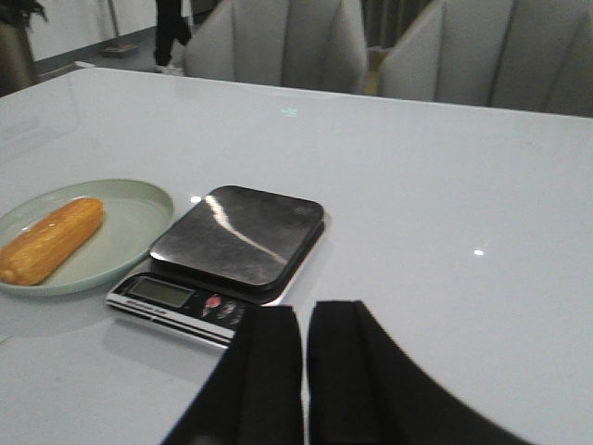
Checking: how far is the spot at column 255, row 229 from my camera right now, in mm? Number only.

450

Based on this photo, what's the distance between the spot at column 255, row 229 and the spot at column 536, row 160, in mm? Number only.

423

Verify: the spot at column 243, row 58 has smaller depth from the camera than the spot at column 223, row 211. Yes or no?

No

Which one is farther, camera-wise: the spot at column 103, row 146 or the spot at column 545, row 98?

spot at column 545, row 98

What is the distance between the camera and the spot at column 588, row 133, in mm? Number only.

698

Range to the spot at column 536, row 160, in mm? Number only.

632

